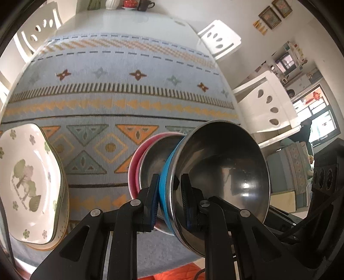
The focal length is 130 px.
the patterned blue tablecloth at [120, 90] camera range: 0.26 metres
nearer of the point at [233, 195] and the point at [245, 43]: the point at [233, 195]
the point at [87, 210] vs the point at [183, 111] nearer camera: the point at [87, 210]
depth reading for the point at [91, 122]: 0.21 metres
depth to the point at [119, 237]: 0.05 metres
